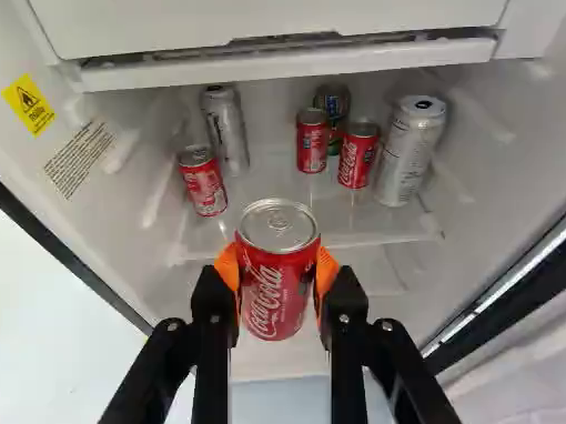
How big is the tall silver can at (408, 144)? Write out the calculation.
Physical size ≈ 15.9 cm
Endpoints: (385, 204), (428, 96)
Apparent size = √((428 - 385)² + (204 - 96)²) = 116 px
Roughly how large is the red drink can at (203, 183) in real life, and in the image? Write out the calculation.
Physical size ≈ 10.6 cm
Endpoints: (192, 146), (214, 215)
Apparent size = √((214 - 192)² + (215 - 146)²) = 72 px
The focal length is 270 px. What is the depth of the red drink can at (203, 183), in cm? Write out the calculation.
Distance from the camera = focal length · physical size / apparent size = 270 · 10.6 / 72 = 39.8 cm
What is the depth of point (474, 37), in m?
0.208
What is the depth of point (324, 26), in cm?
19.0
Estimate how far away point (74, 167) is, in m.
0.216
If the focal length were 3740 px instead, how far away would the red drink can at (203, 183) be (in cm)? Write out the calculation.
Distance from the camera = focal length · physical size / apparent size = 3740 · 10.6 / 72 = 550.6 cm
